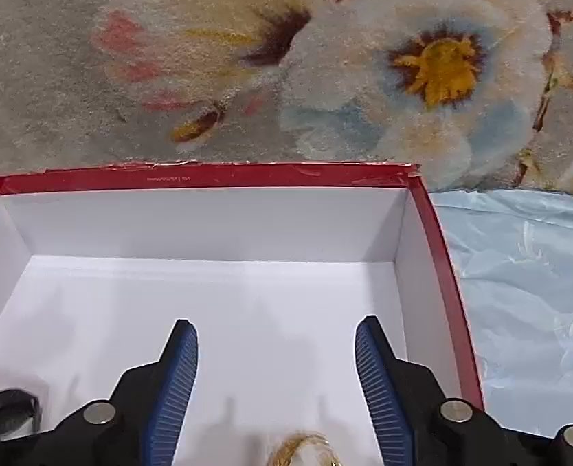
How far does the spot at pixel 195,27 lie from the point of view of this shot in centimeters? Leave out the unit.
27.0
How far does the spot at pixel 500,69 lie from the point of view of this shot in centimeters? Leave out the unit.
27.4
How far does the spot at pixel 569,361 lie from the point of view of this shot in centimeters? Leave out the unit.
25.1
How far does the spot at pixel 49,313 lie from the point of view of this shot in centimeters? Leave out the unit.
29.4
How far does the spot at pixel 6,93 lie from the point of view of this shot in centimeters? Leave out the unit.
31.3
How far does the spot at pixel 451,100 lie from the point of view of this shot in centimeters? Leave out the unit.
29.9
